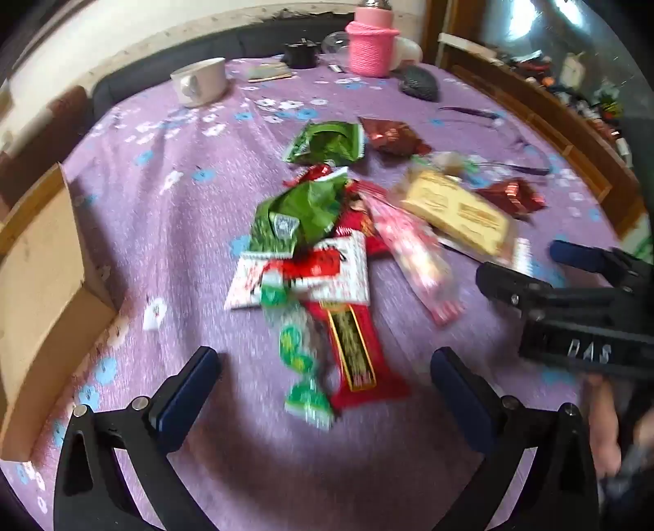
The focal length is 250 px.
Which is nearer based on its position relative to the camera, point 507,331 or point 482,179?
point 507,331

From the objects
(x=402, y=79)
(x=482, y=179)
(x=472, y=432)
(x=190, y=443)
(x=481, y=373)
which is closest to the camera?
(x=472, y=432)

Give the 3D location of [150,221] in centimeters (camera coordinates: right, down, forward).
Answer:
(-13.4, -4.1, 15.6)

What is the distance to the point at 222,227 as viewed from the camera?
0.15m

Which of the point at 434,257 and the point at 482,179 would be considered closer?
the point at 434,257

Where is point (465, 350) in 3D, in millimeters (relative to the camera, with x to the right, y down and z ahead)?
(76, 41, 117)

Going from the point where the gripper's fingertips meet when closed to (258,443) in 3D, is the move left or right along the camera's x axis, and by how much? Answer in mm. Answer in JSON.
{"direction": "left", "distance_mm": 30}

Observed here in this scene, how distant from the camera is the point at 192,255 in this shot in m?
0.14

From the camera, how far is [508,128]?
0.28 meters

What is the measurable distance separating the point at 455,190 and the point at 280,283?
12.3cm

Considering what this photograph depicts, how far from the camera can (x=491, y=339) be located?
0.12 meters

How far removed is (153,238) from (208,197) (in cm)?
5.1

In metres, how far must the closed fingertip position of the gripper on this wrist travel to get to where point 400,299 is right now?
0.05

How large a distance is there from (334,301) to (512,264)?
0.13 metres

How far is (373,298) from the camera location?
132 mm

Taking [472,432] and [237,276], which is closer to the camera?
[472,432]

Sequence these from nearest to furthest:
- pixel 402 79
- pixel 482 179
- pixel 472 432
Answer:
1. pixel 472 432
2. pixel 482 179
3. pixel 402 79

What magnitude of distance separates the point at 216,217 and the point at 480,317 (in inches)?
7.14

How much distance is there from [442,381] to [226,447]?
0.333 feet

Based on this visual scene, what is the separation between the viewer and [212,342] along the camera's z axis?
0.373 ft

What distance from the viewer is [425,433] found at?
95 mm

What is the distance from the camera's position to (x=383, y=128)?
0.588 ft

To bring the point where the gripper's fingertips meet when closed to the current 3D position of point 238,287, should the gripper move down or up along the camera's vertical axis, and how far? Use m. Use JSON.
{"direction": "up", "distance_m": 0.028}

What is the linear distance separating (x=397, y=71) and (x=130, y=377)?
1.956 ft

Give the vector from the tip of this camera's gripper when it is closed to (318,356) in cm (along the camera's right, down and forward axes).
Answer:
(-0.3, -0.1, -2.9)

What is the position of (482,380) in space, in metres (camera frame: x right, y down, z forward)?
(0.058, 0.040, 0.075)

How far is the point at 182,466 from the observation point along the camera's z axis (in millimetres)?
79
